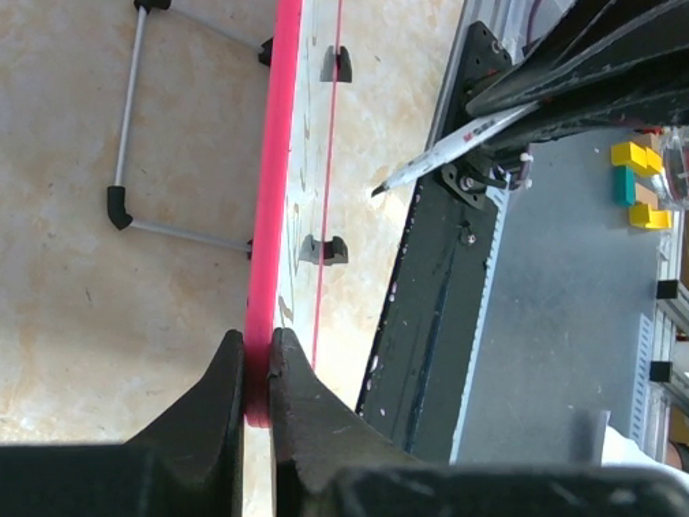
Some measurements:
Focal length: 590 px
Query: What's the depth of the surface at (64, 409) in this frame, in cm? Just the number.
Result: 30.3
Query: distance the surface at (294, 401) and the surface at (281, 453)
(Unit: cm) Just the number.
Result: 2.2
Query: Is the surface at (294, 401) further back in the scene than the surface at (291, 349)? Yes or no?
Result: No.
